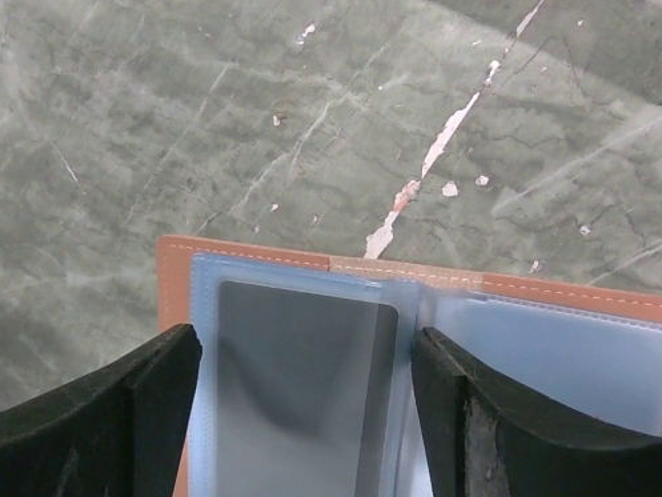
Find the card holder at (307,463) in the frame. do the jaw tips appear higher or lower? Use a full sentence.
In the frame, the jaw tips appear higher than the card holder at (307,463).
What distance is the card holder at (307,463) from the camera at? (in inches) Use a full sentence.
The picture puts the card holder at (307,463) at a depth of 6.5 inches.
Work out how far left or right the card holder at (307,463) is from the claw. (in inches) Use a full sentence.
Compared with the fingertips, the card holder at (307,463) sits off to the side by 0.1 inches to the left.
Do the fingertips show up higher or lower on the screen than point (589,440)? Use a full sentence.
The fingertips are higher in the image.
